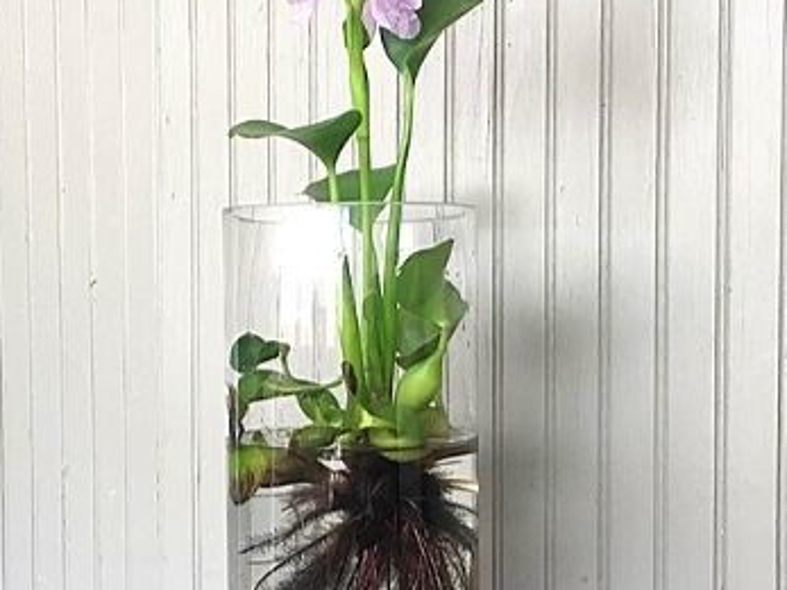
Query: how long the vase rim @ (327, 207) in real life
(A) 0.15 metres
(B) 0.24 metres
(C) 0.38 metres
(D) 0.62 metres
Result: A
Query: Give me the depth of the vase rim @ (327, 207).
(A) 1.29 metres
(B) 2.43 metres
(C) 4.58 metres
(D) 8.62 metres
Result: A
Query: distance the plant stem @ (364, 187) and the vase rim @ (327, 207)
(A) 0.06 metres
(B) 0.02 metres
(C) 0.10 metres
(D) 0.03 metres
Result: D
